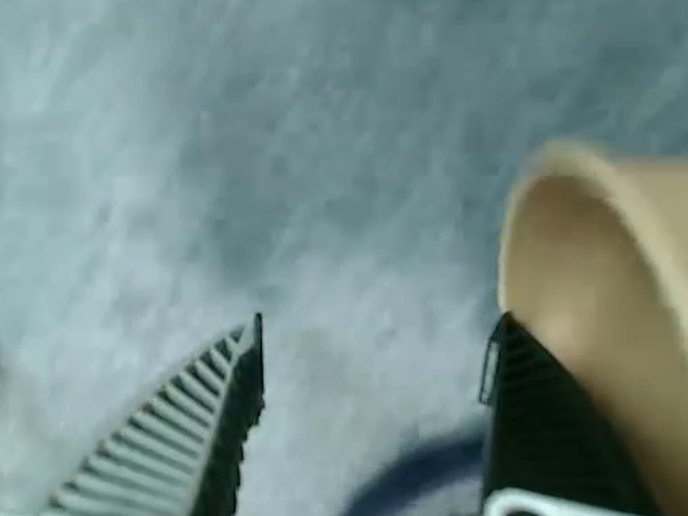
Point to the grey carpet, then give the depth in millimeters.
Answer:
[238,90], 131 millimeters

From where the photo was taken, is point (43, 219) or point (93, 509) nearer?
point (93, 509)

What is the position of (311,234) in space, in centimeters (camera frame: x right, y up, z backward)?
(-0.8, 0.6, -14.6)

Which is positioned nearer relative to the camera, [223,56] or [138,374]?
[223,56]

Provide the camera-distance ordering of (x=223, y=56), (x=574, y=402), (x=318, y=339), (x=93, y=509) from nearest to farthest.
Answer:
(x=93, y=509), (x=574, y=402), (x=223, y=56), (x=318, y=339)

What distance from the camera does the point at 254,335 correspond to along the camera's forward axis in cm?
12.0

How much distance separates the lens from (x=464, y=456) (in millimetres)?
167

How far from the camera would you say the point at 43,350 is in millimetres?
154

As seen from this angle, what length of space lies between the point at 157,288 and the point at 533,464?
95 millimetres

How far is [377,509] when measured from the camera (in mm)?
173

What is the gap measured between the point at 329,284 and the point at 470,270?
0.112 ft

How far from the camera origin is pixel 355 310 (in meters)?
0.152

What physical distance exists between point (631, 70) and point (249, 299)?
0.099 meters

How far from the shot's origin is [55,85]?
5.05 inches

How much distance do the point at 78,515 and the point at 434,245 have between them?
9.4 centimetres

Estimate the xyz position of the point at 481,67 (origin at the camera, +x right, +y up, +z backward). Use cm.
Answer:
(2.9, 4.0, -12.9)

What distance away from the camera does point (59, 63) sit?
127 mm

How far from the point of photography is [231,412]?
0.105 m
